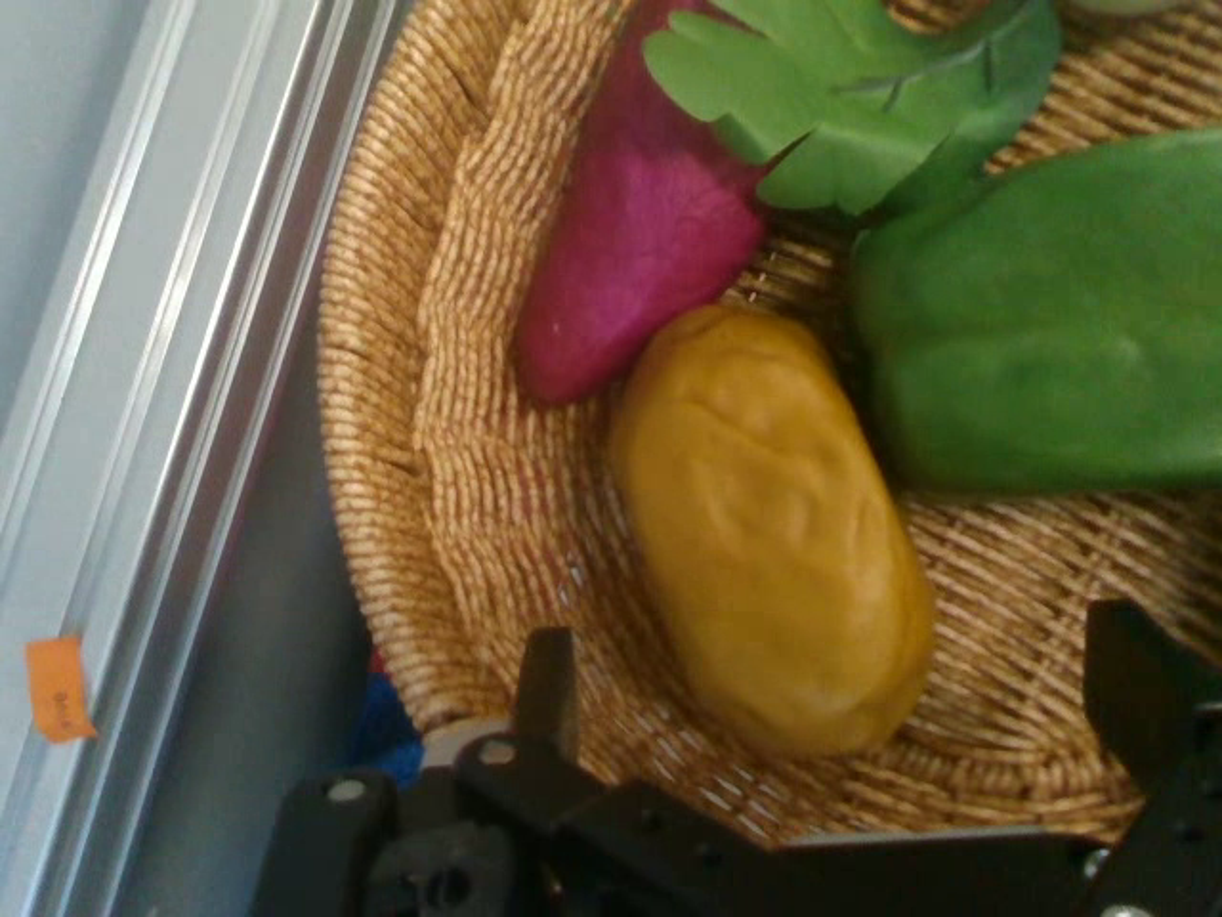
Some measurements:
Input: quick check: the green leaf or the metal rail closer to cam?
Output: The closer one is the green leaf.
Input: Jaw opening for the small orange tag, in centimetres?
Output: It measures about 1.8 cm.
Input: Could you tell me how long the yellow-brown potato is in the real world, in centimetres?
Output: I make the yellow-brown potato about 9.0 cm.
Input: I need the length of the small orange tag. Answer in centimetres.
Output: About 3.3 cm.
